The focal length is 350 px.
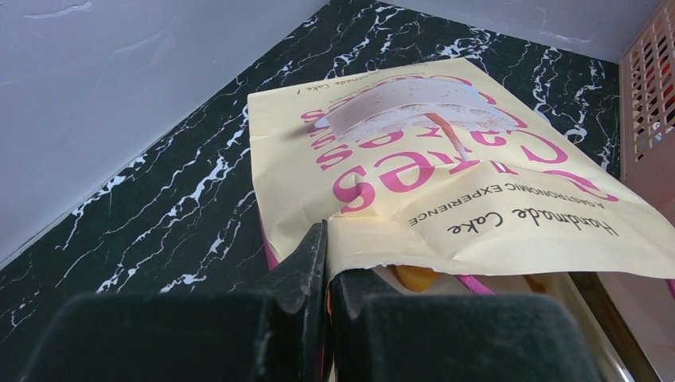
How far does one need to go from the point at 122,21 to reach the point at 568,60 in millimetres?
592

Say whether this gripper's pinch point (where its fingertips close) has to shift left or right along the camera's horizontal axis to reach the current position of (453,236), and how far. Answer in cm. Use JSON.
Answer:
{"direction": "right", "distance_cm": 4.9}

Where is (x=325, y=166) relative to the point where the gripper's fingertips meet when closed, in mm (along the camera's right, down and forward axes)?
(-1, -34, 40)

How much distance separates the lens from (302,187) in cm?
18.4

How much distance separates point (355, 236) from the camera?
129 mm

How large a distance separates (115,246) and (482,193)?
33.7cm

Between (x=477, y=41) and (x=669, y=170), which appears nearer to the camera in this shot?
(x=669, y=170)

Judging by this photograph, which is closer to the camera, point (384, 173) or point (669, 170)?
point (384, 173)

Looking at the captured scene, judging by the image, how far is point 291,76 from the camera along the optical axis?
1.597ft

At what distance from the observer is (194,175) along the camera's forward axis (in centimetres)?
38.5

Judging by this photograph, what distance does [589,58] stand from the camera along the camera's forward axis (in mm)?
502

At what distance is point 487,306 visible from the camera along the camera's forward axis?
3.4 centimetres

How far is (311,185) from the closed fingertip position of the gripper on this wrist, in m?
0.040

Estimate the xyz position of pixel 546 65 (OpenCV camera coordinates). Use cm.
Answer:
(31.2, -18.7, 49.4)

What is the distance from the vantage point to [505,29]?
0.551m

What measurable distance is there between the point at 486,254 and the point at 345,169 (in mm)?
81

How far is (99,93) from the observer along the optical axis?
0.384m

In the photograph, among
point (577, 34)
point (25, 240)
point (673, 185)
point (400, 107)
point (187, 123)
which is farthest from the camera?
point (577, 34)

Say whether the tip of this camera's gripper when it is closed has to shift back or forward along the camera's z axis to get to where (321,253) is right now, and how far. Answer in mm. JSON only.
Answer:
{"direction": "back", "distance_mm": 39}

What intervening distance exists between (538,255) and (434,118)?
105mm

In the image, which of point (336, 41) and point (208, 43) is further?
point (336, 41)

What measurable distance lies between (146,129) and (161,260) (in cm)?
20.6

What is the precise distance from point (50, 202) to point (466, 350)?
47.0 cm

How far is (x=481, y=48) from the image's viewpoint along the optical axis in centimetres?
52.1

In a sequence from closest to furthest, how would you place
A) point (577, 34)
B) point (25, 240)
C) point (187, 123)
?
1. point (25, 240)
2. point (187, 123)
3. point (577, 34)

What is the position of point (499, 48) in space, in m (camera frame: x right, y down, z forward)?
(0.257, -0.224, 0.522)

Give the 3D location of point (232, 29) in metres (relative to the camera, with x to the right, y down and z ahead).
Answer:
(-0.144, -0.241, 0.499)
